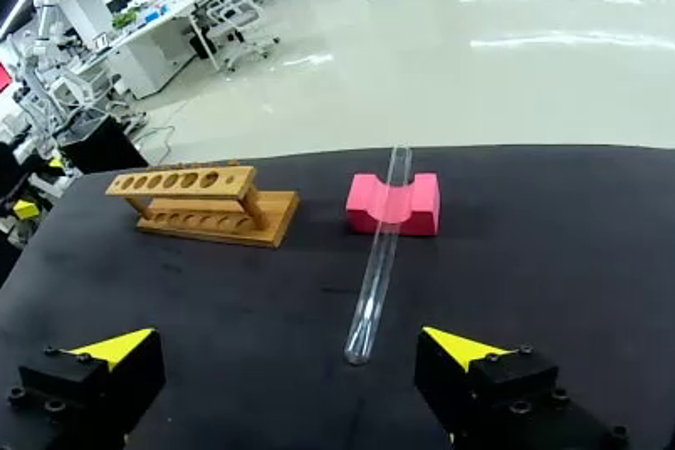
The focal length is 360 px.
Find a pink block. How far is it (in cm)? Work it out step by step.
Pixel: (412, 205)
Edge pixels: (346, 204), (439, 204)
Span in pixels = 439 - 346 = 93 px
True span ≈ 8.2 cm
Depth = focal length × true span / span in pixels = 360 × 8.2 / 93 = 31.7 cm
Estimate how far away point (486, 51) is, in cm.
193.9
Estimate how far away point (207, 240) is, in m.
0.412
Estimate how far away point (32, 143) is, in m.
1.881
